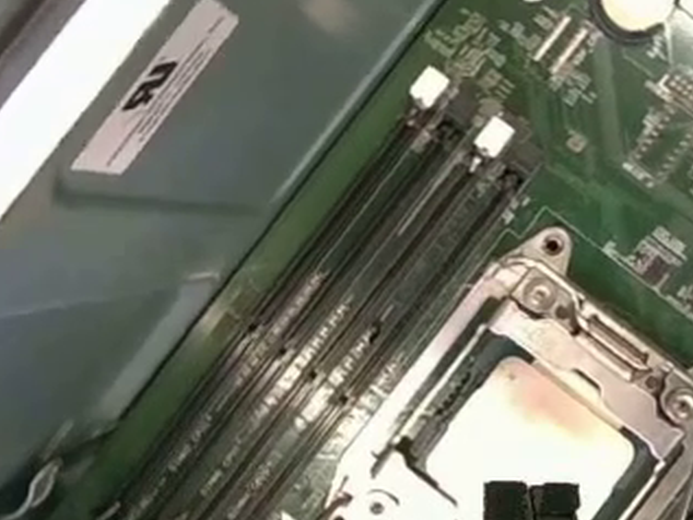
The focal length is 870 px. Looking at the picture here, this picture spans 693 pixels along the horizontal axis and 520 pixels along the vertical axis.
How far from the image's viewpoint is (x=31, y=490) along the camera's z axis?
228 mm

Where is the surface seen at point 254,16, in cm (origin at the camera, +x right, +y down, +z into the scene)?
(-1.4, -3.9, 13.8)

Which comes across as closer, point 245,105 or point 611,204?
point 245,105

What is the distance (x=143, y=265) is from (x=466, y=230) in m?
0.085

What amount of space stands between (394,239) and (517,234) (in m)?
0.032

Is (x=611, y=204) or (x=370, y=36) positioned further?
(x=611, y=204)

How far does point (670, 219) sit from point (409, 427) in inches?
3.44

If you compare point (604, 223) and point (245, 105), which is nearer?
point (245, 105)

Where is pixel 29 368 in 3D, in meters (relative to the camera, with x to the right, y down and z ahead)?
(-0.057, 0.019, 0.170)

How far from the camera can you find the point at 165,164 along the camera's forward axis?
150 mm

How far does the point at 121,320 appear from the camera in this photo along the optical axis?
0.646 ft

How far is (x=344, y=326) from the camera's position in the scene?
23.4cm

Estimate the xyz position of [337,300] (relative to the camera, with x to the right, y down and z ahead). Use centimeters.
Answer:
(-0.2, 1.0, 23.4)

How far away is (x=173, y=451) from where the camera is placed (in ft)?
0.799

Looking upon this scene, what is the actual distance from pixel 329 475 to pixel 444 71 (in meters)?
0.112

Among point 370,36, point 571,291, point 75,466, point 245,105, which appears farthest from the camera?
point 75,466

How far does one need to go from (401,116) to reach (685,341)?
0.315 feet

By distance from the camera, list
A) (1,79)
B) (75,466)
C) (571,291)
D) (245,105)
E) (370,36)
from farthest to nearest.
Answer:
(75,466) → (571,291) → (370,36) → (245,105) → (1,79)

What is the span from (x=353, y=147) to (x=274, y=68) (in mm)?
73

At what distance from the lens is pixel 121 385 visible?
0.241 meters

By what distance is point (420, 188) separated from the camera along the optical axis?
0.228 meters

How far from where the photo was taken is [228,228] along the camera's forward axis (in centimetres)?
21.0

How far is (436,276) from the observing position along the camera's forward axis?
22.9cm
